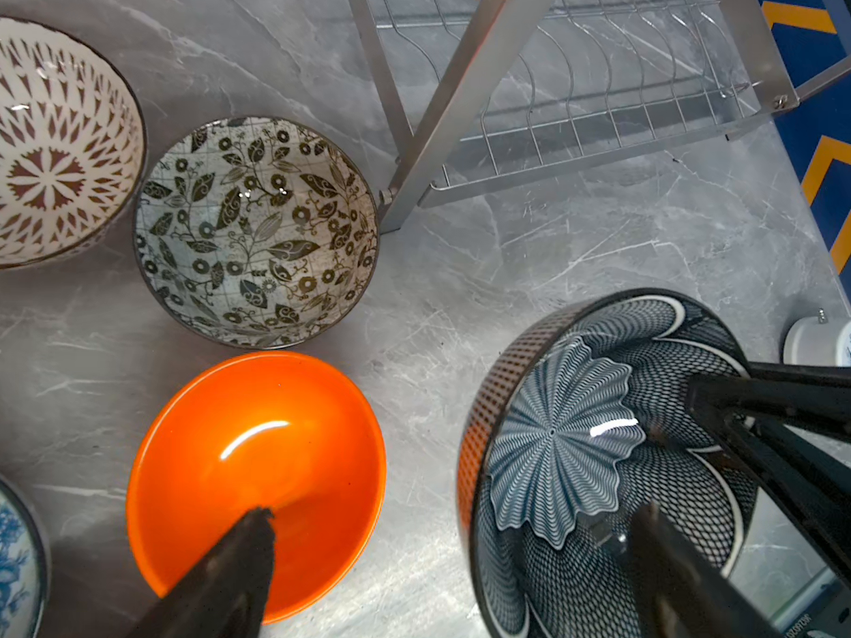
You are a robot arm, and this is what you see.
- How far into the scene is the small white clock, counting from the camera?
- It's roughly 391 millimeters from the lens.
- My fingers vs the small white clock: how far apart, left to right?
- Maybe 331 millimeters to the right.
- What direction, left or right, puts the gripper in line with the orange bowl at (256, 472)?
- Confirmed: left.
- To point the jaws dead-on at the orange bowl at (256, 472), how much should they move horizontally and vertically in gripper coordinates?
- It's 107 millimeters to the left and 113 millimeters down in the gripper's frame.
